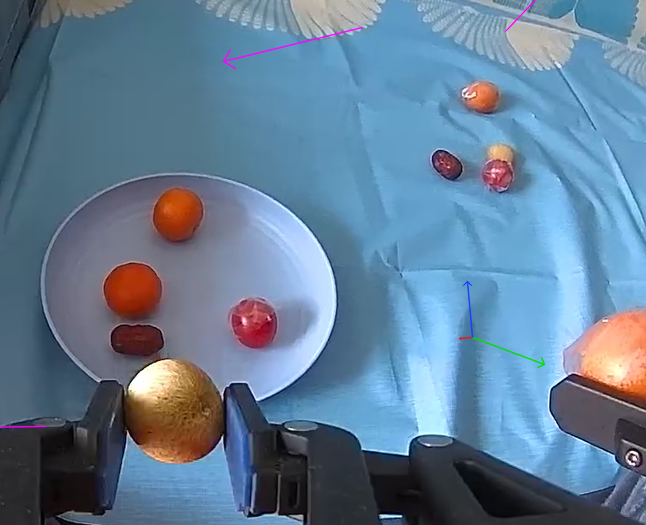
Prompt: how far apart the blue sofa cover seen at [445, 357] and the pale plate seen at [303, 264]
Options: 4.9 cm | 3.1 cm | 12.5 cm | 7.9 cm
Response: 12.5 cm

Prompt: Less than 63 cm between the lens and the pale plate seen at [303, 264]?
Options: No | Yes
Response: Yes

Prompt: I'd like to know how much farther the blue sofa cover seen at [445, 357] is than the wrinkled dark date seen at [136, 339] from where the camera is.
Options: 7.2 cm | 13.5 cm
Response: 7.2 cm

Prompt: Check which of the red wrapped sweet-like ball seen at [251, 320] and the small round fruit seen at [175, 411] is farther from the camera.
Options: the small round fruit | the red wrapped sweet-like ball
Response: the red wrapped sweet-like ball

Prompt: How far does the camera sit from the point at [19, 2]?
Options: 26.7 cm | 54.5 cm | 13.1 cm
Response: 54.5 cm

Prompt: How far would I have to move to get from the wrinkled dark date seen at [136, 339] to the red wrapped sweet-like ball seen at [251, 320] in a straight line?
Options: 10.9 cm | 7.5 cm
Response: 7.5 cm

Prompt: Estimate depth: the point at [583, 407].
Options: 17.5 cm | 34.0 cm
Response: 17.5 cm

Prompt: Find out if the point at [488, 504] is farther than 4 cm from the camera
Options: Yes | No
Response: Yes

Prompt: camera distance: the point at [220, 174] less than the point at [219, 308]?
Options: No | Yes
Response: No

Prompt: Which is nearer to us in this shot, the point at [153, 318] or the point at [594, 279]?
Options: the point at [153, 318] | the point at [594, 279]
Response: the point at [153, 318]

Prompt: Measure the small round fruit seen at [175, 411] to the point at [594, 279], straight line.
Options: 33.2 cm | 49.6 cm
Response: 49.6 cm

